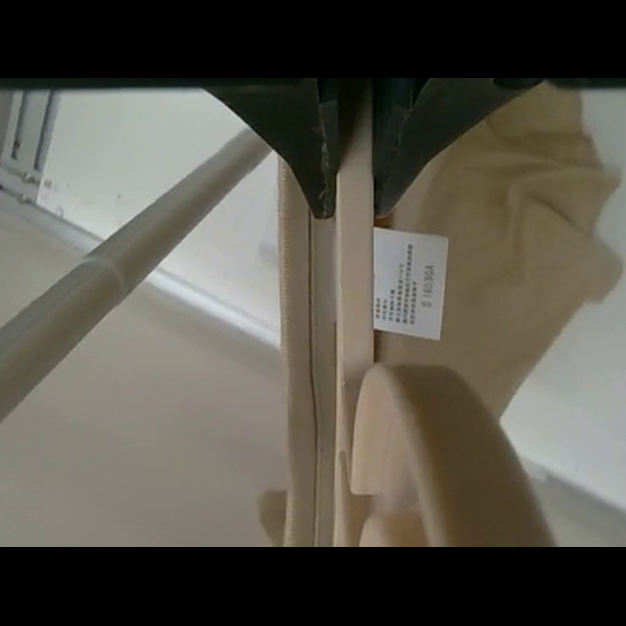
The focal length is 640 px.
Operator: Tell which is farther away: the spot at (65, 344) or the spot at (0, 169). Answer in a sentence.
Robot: Of the spot at (65, 344) and the spot at (0, 169), the one farther from the camera is the spot at (0, 169).
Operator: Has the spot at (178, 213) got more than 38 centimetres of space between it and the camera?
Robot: no
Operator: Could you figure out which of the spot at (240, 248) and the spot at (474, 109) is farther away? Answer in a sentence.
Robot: Seen from the camera, of the spot at (240, 248) and the spot at (474, 109) the further one is the spot at (240, 248).
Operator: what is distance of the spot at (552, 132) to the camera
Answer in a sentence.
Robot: The depth of the spot at (552, 132) is 58.3 centimetres.
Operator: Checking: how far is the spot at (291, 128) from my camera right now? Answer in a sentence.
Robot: Seen from the camera, the spot at (291, 128) lies at a depth of 9.0 centimetres.
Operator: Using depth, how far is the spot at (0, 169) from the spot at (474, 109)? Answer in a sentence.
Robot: The direct distance between the spot at (0, 169) and the spot at (474, 109) works out to 79.9 centimetres.
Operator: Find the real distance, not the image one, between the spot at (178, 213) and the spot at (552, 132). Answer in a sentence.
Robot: The distance of the spot at (178, 213) from the spot at (552, 132) is about 42.3 centimetres.
